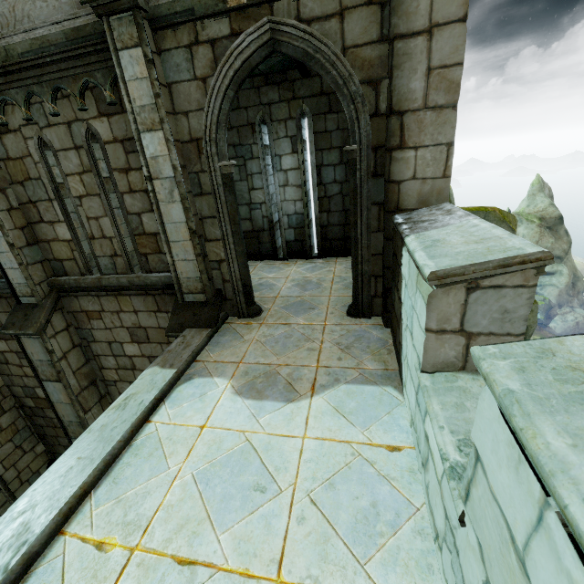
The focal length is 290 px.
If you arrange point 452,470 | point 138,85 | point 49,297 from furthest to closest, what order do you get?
point 49,297, point 138,85, point 452,470

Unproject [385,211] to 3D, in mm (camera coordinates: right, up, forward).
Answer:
(1211, 1046, 3781)

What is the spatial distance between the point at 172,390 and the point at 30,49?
5.03 metres

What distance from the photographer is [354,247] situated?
14.4 ft

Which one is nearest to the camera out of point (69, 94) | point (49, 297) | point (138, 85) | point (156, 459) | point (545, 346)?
point (545, 346)

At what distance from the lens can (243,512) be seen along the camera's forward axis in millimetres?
2242

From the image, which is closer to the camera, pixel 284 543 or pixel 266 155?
pixel 284 543

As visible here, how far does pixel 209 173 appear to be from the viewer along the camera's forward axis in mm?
4215

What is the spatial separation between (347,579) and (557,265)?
7970cm

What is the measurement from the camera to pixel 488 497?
3.59ft

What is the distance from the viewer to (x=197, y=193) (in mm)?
4477

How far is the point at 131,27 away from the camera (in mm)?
3588

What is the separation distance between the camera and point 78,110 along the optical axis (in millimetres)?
4539

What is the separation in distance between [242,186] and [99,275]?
3909 millimetres

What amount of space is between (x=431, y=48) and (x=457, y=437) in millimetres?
3617

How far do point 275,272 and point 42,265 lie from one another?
188 inches

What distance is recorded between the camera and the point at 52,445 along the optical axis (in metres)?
8.70

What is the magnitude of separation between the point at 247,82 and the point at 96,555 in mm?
7992

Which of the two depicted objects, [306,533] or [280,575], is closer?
[280,575]

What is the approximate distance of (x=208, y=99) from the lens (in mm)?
3824

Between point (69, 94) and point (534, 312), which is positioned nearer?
point (69, 94)

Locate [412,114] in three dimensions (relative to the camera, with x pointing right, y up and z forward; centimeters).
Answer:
(135, 198, 325)

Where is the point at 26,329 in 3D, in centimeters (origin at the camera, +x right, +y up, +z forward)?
(-510, -73, 560)
